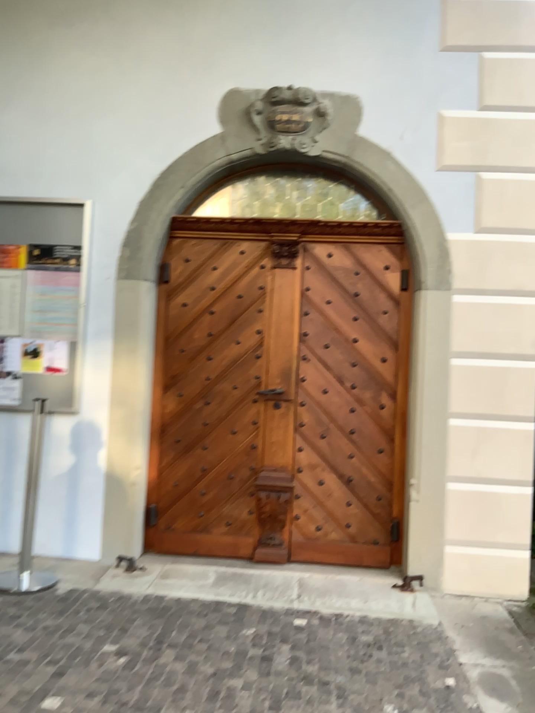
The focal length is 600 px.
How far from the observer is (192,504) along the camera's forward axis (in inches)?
150

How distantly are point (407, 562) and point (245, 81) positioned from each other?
314 cm

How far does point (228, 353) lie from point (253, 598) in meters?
1.47

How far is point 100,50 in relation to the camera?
12.6 ft

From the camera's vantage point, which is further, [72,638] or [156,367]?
[156,367]

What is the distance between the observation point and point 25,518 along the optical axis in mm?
3660

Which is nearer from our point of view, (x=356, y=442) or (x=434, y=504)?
(x=434, y=504)

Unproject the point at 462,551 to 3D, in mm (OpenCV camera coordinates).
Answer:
(1162, 1202, 3541)

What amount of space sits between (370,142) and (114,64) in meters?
1.72

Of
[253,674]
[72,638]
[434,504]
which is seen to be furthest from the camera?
[434,504]

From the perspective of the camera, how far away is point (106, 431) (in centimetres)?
370

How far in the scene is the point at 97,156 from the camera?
3791 mm

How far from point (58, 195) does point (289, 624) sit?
289 cm

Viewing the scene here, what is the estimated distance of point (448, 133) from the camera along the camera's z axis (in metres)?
3.69

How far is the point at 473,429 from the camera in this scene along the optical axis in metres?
3.57

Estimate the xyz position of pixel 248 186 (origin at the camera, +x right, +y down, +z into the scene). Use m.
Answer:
(-0.12, -1.07, 3.95)

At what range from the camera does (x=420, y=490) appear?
3.56 metres

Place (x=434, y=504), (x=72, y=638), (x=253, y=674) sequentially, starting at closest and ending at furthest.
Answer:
(x=253, y=674), (x=72, y=638), (x=434, y=504)

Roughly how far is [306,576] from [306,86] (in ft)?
10.0

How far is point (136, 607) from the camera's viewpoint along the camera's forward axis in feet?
10.6

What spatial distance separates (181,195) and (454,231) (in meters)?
1.71

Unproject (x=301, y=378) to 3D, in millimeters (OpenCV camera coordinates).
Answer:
(221, 192, 3814)
